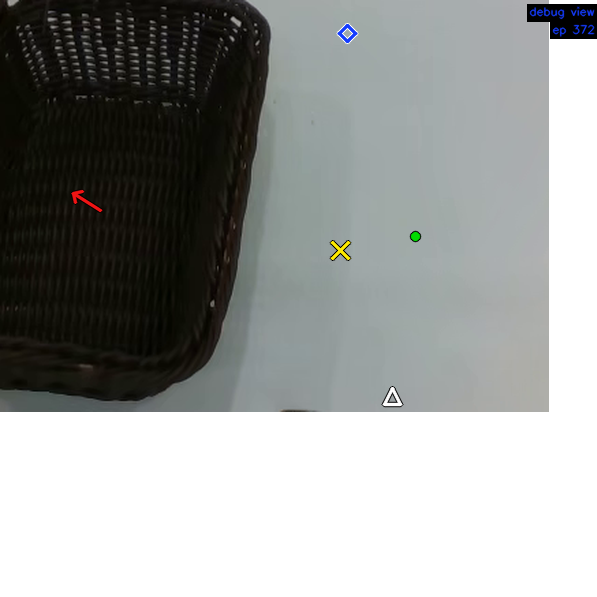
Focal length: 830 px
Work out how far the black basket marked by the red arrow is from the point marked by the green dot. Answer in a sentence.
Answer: A string stretched from the black basket marked by the red arrow to the point marked by the green dot would measure 24.5 centimeters.
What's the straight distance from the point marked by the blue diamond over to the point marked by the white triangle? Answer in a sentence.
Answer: The estimated distance from the point marked by the white triangle to the point marked by the blue diamond is 33.1 centimeters.
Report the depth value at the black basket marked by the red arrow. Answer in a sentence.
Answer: Measured from the camera, the black basket marked by the red arrow is 58.8 centimeters away.
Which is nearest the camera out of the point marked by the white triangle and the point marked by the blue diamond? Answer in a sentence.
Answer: When the point marked by the white triangle and the point marked by the blue diamond are compared by distance to the camera, the closer is the point marked by the white triangle.
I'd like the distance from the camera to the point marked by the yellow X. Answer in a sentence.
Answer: From the viewpoint of this photo, the point marked by the yellow X is 57.8 centimeters away.
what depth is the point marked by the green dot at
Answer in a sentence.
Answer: The range from the camera to the point marked by the green dot is 58.9 centimeters.
